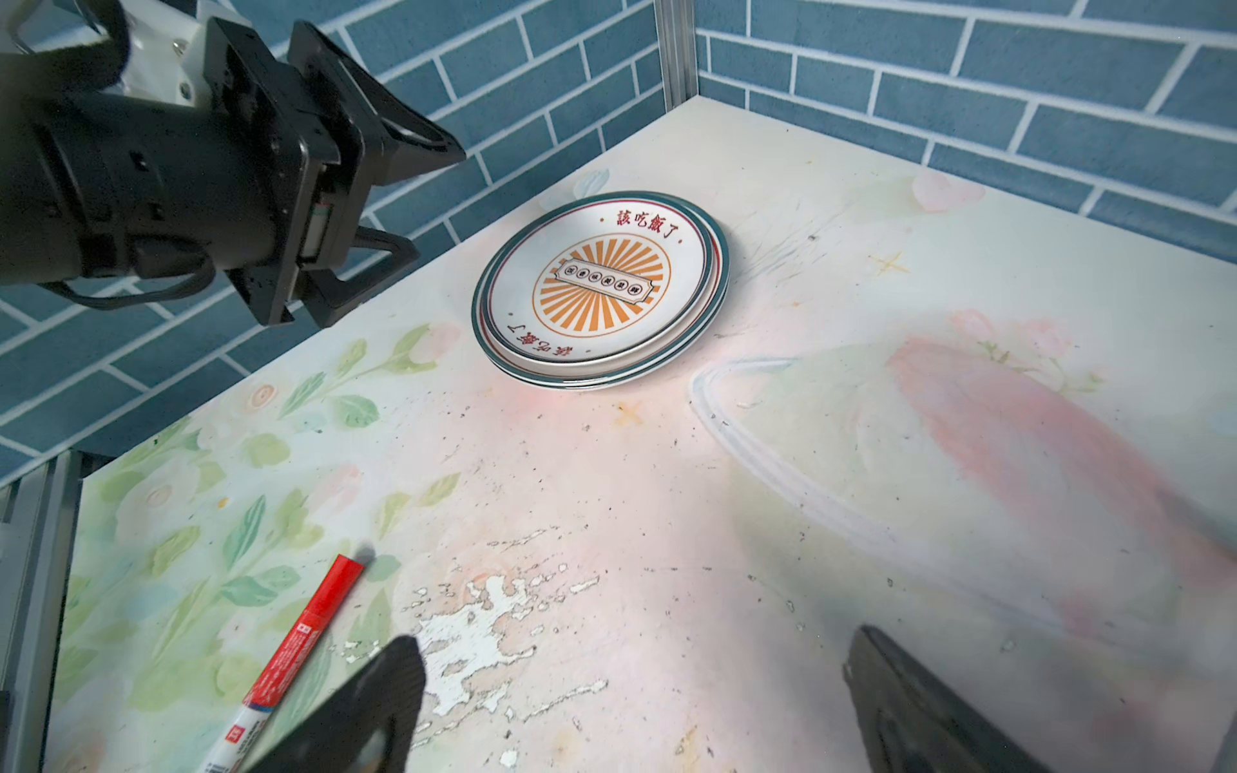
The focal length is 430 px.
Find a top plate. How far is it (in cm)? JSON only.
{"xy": [594, 280], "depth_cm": 35.5}
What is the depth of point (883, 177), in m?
0.38
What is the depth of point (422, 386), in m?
0.35
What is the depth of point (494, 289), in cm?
35.6
